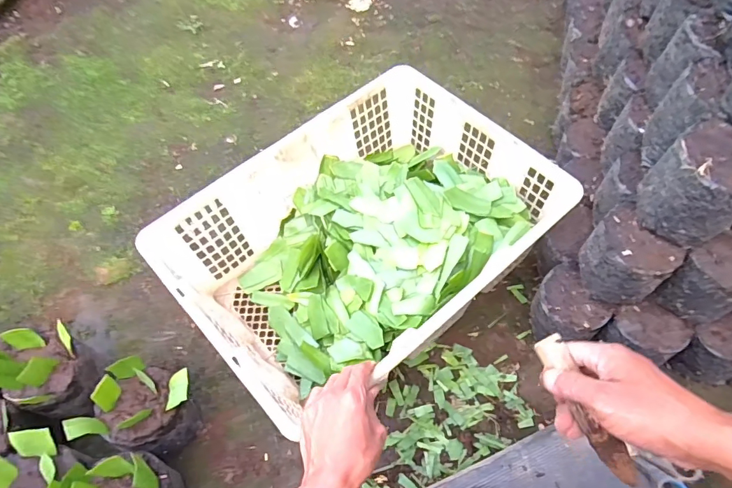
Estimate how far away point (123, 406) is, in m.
0.509
